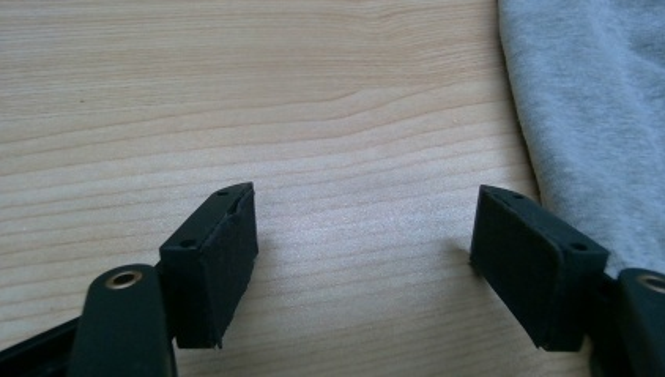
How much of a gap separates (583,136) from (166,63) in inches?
6.60

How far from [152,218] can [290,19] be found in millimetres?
112

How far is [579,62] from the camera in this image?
135 millimetres

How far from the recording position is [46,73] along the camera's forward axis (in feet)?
0.474

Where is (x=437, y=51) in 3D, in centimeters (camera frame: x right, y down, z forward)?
(4.7, -6.2, 15.4)

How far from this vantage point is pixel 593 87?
0.130m

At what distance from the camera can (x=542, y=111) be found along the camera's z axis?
0.124 m

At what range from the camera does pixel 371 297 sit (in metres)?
0.101

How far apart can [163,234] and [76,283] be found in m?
0.027

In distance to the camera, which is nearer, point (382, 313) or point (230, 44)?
point (382, 313)

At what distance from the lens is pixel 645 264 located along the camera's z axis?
9.7cm

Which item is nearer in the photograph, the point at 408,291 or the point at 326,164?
the point at 408,291

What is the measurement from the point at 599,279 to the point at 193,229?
7.8cm

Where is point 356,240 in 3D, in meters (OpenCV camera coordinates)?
(0.008, 0.017, 0.110)

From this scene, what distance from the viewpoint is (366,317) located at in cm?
9.8

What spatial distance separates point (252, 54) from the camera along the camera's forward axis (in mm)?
152

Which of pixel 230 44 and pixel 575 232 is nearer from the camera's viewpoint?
pixel 575 232

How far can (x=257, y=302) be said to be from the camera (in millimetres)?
100

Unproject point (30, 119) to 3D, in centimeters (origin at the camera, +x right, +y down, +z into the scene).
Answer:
(-11.8, -2.7, 13.2)

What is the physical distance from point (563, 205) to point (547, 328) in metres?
0.055

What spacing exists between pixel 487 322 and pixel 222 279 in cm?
7.5

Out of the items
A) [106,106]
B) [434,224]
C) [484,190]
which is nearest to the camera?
[484,190]

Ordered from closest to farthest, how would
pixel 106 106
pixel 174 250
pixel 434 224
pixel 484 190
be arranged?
pixel 174 250 → pixel 484 190 → pixel 434 224 → pixel 106 106
